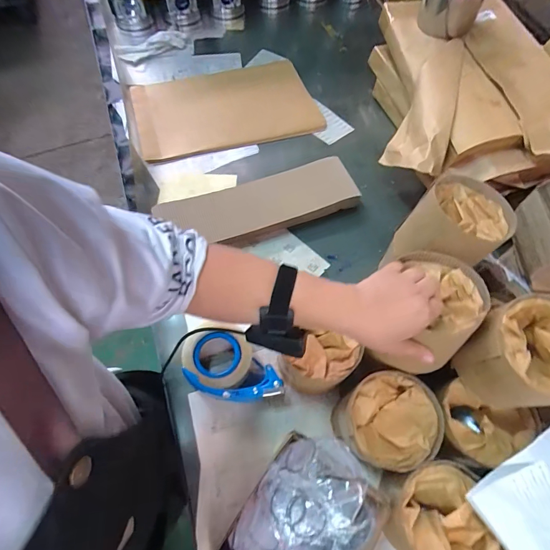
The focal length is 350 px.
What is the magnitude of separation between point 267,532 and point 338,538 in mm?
85

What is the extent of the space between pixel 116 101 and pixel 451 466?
98.0 centimetres

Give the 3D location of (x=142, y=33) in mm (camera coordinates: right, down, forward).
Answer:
(-364, -664, 954)

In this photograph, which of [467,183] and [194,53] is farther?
[194,53]

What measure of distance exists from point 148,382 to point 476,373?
467 millimetres

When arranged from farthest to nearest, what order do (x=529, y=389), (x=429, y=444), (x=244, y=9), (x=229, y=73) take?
1. (x=244, y=9)
2. (x=229, y=73)
3. (x=429, y=444)
4. (x=529, y=389)

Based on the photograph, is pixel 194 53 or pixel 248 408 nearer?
pixel 248 408

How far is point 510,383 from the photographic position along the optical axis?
1.273 ft

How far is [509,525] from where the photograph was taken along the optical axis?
0.369m

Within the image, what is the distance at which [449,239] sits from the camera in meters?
0.458

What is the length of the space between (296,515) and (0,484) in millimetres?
356

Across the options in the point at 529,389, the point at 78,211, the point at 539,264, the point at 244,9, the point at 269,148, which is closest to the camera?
the point at 78,211

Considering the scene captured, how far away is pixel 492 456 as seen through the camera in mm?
429

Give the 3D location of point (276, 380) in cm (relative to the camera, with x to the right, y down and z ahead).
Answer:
(0.2, 15.7, 51.4)

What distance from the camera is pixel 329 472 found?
445 millimetres

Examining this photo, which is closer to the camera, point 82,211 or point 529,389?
point 82,211

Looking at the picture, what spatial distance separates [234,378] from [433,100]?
23.83 inches

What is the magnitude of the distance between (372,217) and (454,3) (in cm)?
42.9

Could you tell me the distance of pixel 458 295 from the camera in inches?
17.05

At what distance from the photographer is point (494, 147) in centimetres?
59.9

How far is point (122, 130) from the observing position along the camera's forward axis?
803mm

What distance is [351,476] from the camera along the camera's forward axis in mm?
434

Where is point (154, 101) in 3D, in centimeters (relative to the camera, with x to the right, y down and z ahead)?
(-29.4, -42.6, 85.0)
